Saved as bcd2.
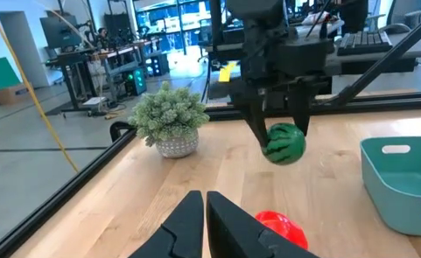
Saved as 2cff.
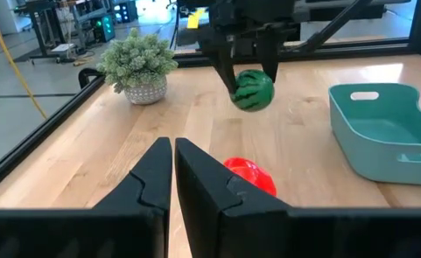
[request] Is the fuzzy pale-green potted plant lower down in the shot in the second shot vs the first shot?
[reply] no
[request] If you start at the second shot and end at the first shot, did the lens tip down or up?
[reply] up
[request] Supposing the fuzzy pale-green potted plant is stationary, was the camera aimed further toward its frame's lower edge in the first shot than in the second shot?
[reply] no
